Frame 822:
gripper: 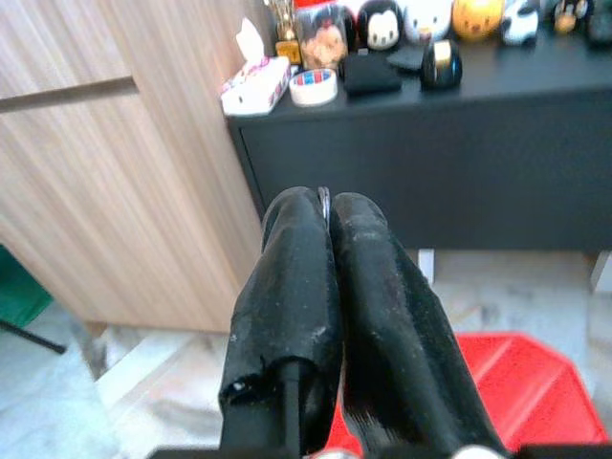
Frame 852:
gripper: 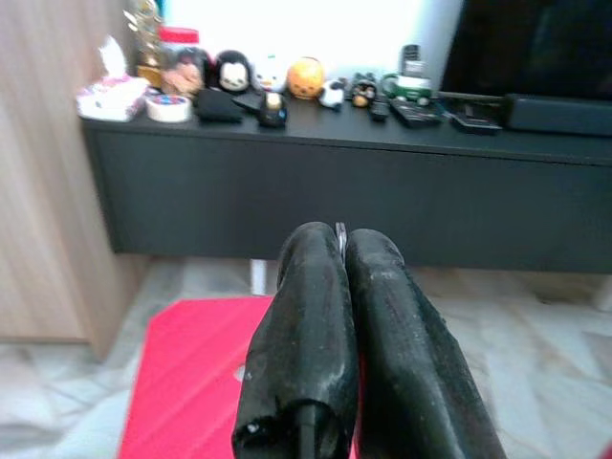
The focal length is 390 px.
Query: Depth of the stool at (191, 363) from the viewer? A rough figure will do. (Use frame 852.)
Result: About 46 cm from the camera.
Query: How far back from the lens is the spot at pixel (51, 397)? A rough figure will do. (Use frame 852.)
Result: I'd estimate 85 cm.
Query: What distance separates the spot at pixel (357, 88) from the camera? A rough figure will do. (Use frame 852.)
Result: Estimated at 102 cm.
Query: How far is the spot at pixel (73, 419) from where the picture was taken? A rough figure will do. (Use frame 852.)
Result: It's roughly 82 cm from the lens.
